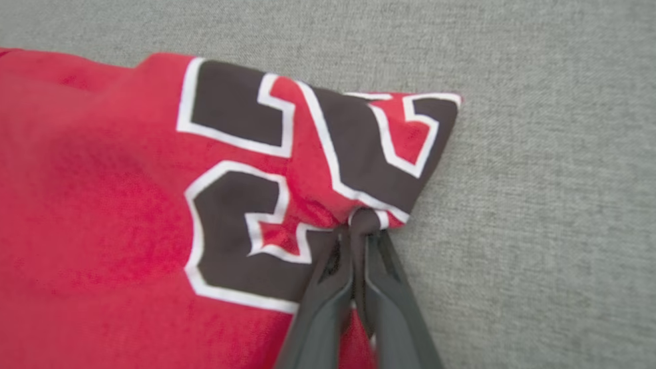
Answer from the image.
(1) At what distance from the camera does the surface at (374, 2) appear?
[A] 7.4 centimetres
[B] 13.0 centimetres
Solution: B
(2) How far is the surface at (374, 56) from me, looking through this camera?
[A] 20.7 centimetres
[B] 11.9 centimetres
Solution: B
(3) Can you tell how far the surface at (330, 65) is from the camera?
[A] 123.3 centimetres
[B] 12.3 centimetres
[C] 57.2 centimetres
[D] 26.5 centimetres
Solution: B
(4) Estimate the distance that separates the surface at (330, 65) and the surface at (567, 197).
[A] 2.0 centimetres
[B] 4.3 centimetres
[C] 8.9 centimetres
[D] 18.8 centimetres
Solution: C
